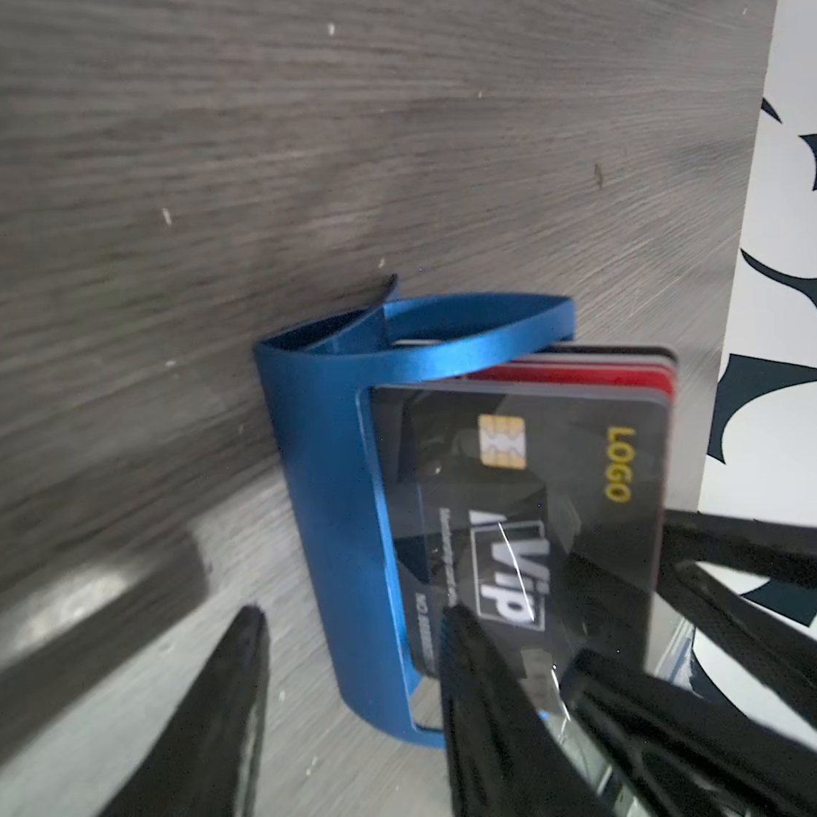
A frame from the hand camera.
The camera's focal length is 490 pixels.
jaw tip to the foremost black card @ (x=544, y=500) distance - 0.047m
